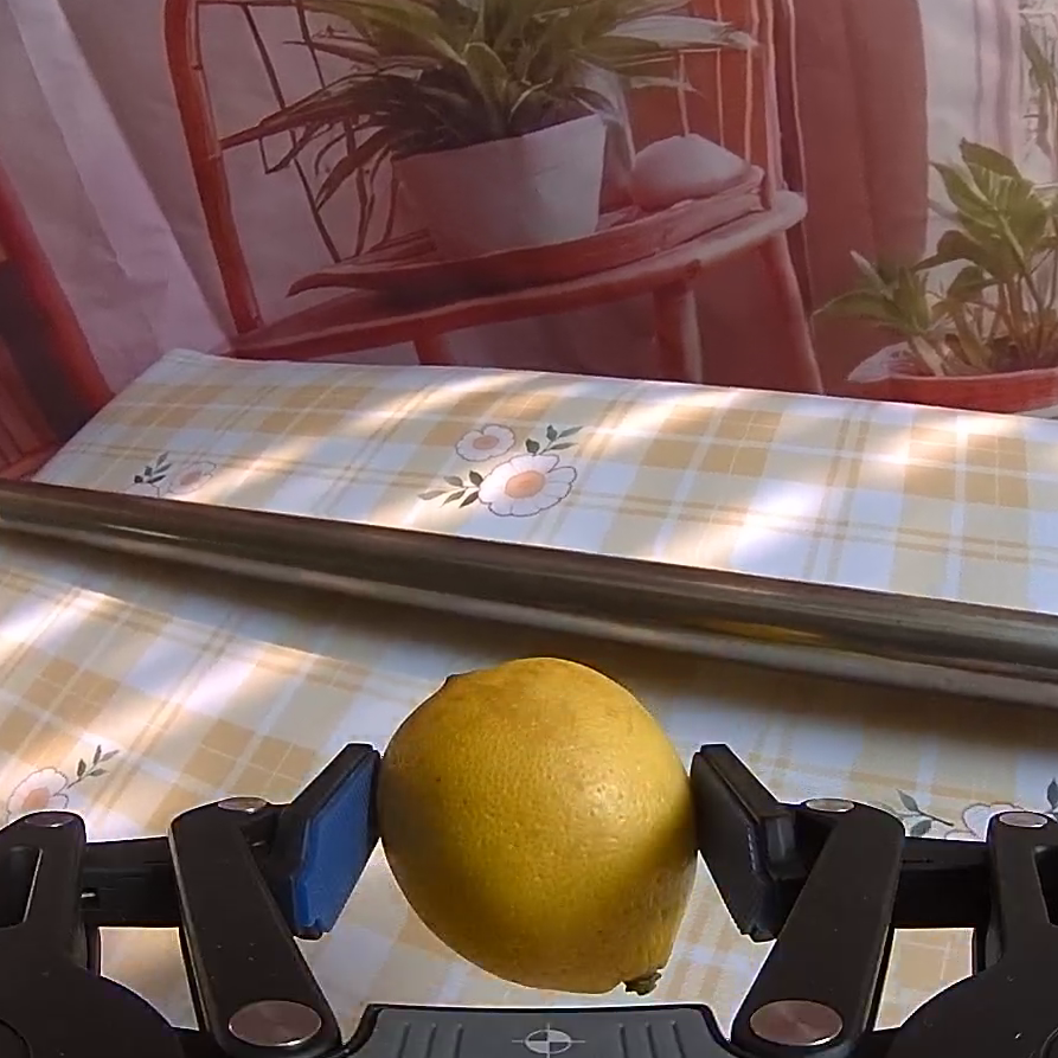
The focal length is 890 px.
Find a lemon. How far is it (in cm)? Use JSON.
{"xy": [534, 801], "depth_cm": 11.4}
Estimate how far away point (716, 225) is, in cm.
60.7
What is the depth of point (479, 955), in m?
0.119
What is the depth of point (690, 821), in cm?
12.3
